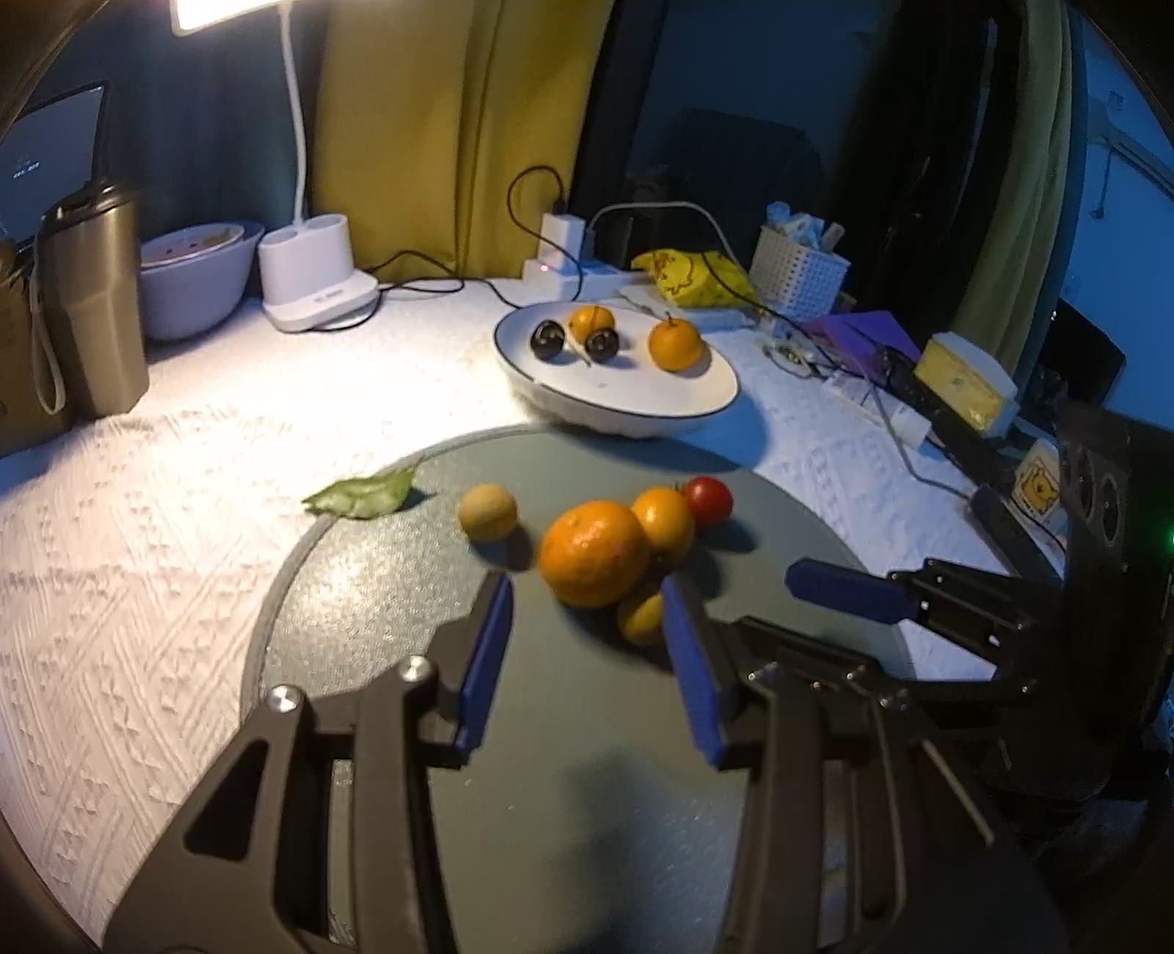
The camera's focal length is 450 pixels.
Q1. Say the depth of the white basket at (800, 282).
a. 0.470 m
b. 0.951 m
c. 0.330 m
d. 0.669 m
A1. a

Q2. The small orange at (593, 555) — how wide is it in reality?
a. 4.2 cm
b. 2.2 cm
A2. a

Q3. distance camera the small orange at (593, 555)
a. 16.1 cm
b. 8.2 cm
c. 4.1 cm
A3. a

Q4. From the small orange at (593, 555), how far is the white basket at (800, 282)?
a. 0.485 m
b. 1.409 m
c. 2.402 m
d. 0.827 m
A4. a

